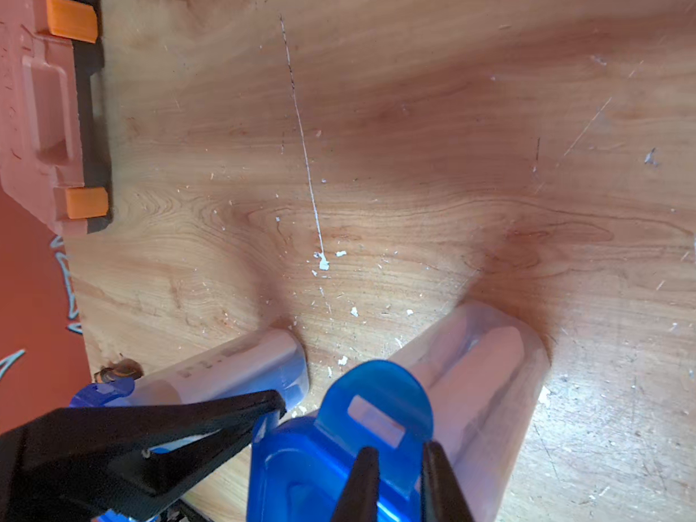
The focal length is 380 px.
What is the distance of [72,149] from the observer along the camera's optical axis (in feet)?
1.56

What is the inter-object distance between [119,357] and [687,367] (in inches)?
27.10

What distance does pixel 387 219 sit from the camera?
0.26m

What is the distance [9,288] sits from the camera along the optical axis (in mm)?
673

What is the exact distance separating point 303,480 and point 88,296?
0.66 metres

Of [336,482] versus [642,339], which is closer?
[336,482]

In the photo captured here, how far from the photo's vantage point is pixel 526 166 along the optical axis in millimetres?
192

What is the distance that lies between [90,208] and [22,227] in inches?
9.97

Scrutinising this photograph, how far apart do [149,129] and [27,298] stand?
43.3 centimetres

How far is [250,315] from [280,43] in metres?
0.23

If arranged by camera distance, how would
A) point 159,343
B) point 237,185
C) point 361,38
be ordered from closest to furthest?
1. point 361,38
2. point 237,185
3. point 159,343

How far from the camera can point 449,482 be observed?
0.08m

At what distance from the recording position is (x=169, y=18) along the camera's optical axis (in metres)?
0.37

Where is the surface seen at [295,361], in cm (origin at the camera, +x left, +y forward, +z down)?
(4.1, 33.4, 7.9)

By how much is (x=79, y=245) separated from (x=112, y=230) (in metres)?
0.13

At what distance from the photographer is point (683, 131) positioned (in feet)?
0.48

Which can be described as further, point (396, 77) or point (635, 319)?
point (396, 77)

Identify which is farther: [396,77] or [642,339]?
[396,77]

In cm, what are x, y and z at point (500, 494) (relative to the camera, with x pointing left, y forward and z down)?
(-6.0, 14.3, 8.4)

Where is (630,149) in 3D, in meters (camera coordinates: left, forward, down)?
(-0.133, 0.160, -0.049)

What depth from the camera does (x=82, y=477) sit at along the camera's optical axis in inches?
6.51

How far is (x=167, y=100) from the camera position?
1.320 ft

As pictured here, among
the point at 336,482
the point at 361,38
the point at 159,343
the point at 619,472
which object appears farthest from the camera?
the point at 159,343
